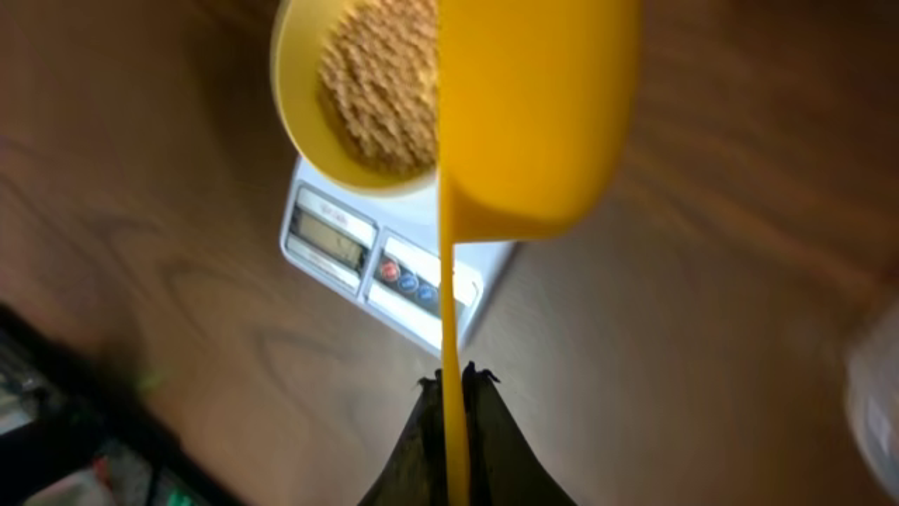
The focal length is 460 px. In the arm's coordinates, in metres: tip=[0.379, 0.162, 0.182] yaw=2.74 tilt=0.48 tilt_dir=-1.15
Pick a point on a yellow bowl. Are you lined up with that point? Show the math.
Yellow bowl: pixel (291, 55)
Spot straight below the gripper: (562, 278)
Offset right in the picture: about -0.127 m
Offset up in the picture: about 0.119 m
Picture right, in the arm's axes = (cos(yaw), sin(yaw)) = (cos(2.74), sin(2.74)) = (-0.920, 0.391)
Picture up, in the arm's axes = (-sin(yaw), cos(yaw)) = (-0.391, -0.920)
Move = offset right * picture right + offset up * picture up = -0.127 * (-0.920, 0.391) + 0.119 * (-0.391, -0.920) = (0.070, -0.159) m
Target = tip + move = (0.379, 0.162) + (0.070, -0.159) = (0.449, 0.003) m
Length of the move = sqrt(0.070^2 + (-0.159)^2) = 0.174 m
Lined up (within 0.02 m)? 0.174 >= 0.02, so no
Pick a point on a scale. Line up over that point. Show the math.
Scale: pixel (357, 239)
Spot straight below the gripper: (562, 278)
Offset right in the picture: about -0.130 m
Offset up in the picture: about 0.021 m
Picture right, in the arm's axes = (cos(yaw), sin(yaw)) = (cos(2.74), sin(2.74)) = (-0.920, 0.391)
Picture up, in the arm's axes = (-sin(yaw), cos(yaw)) = (-0.391, -0.920)
Move = offset right * picture right + offset up * picture up = -0.130 * (-0.920, 0.391) + 0.021 * (-0.391, -0.920) = (0.111, -0.070) m
Target = tip + move = (0.379, 0.162) + (0.111, -0.070) = (0.490, 0.092) m
Length of the move = sqrt(0.111^2 + (-0.070)^2) = 0.131 m
Lined up before the move (within 0.02 m)? 0.131 >= 0.02, so no
